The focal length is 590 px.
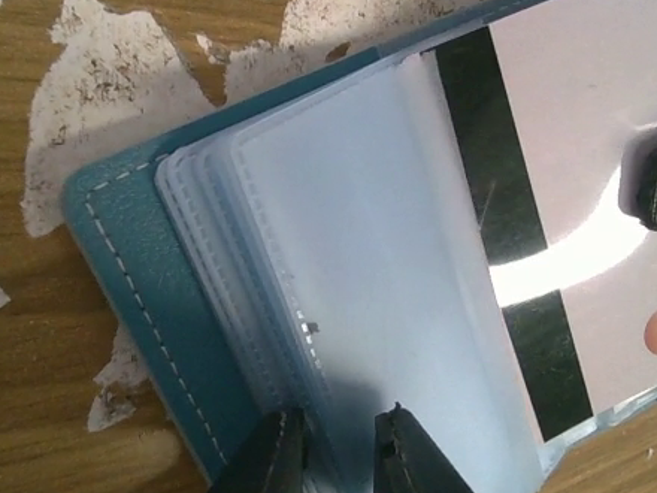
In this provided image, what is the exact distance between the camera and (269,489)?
0.070 m

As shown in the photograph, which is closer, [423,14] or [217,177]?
[217,177]

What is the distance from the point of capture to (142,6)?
84 millimetres

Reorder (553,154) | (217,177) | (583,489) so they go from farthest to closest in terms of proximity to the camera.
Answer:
(583,489), (553,154), (217,177)

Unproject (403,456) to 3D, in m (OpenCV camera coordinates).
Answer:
(0.010, 0.027, 0.075)

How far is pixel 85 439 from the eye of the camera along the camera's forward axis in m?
0.084

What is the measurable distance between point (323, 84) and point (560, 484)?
113mm

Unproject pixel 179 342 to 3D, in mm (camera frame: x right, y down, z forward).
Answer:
(-22, 14, 88)

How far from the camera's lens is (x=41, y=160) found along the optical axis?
0.258 ft

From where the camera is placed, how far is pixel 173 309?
87 millimetres

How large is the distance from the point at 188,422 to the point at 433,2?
0.088 metres

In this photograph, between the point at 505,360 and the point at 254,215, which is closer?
the point at 254,215

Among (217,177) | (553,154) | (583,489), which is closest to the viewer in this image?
(217,177)

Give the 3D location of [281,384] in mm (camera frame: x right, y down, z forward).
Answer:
(-7, 22, 92)

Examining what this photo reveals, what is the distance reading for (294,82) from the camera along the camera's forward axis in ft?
0.319

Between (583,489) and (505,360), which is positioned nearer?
(505,360)

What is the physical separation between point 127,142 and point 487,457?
86mm

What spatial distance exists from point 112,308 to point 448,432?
0.205 feet

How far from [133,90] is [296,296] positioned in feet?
0.126

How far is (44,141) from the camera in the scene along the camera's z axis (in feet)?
0.258

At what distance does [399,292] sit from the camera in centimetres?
9.8

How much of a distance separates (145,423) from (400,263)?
0.047 m

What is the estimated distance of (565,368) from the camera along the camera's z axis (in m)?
0.117
